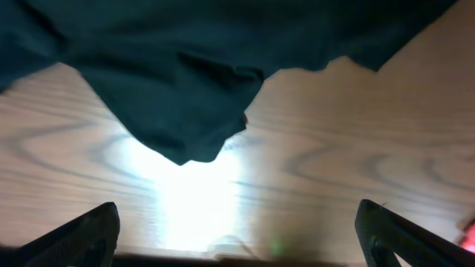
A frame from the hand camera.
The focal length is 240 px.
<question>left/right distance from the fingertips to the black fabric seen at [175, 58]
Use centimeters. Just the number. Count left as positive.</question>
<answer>6.0</answer>
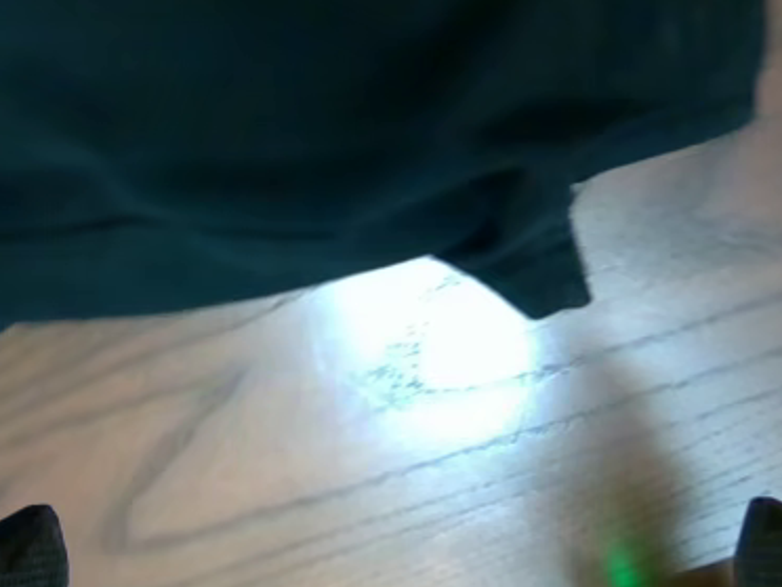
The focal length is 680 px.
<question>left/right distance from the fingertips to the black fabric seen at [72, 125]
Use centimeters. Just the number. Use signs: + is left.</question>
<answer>8.3</answer>
